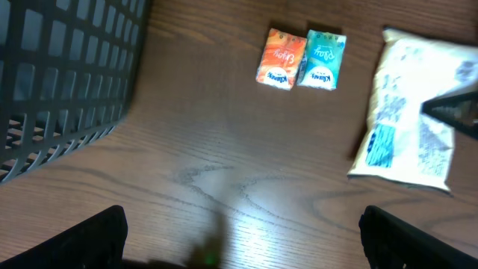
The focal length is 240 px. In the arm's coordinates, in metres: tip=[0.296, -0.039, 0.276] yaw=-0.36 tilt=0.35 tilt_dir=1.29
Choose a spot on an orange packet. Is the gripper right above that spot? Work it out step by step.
Orange packet: pixel (284, 48)
Where the gripper would land: (245, 137)
Offset right in the image ≈ 0.052 m
Offset up in the image ≈ 0.126 m
Image right, in the arm's axes = (cos(yaw), sin(yaw)) = (cos(-0.36), sin(-0.36)) = (0.936, -0.352)
Image up, in the arm's axes = (-sin(yaw), cos(yaw)) = (0.352, 0.936)
Move = offset right · image right + offset up · image up = 0.052 · (0.936, -0.352) + 0.126 · (0.352, 0.936) = (0.093, 0.100) m
Target = tip + move = (0.296, -0.039) + (0.093, 0.100) = (0.389, 0.061) m
Distance to move = √(0.093² + 0.100²) = 0.137 m
Lined up (within 0.02 m)? 0.137 ≥ 0.02, so no
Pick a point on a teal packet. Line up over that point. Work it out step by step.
Teal packet: pixel (321, 62)
Where the gripper would land: (245, 137)
Offset right in the image ≈ 0.101 m
Offset up in the image ≈ 0.107 m
Image right, in the arm's axes = (cos(yaw), sin(yaw)) = (cos(-0.36), sin(-0.36)) = (0.936, -0.352)
Image up, in the arm's axes = (-sin(yaw), cos(yaw)) = (0.352, 0.936)
Move = offset right · image right + offset up · image up = 0.101 · (0.936, -0.352) + 0.107 · (0.352, 0.936) = (0.132, 0.065) m
Target = tip + move = (0.296, -0.039) + (0.132, 0.065) = (0.428, 0.026) m
Distance to move = √(0.132² + 0.065²) = 0.147 m
Already lined up (within 0.02 m)? 0.147 ≥ 0.02, so no
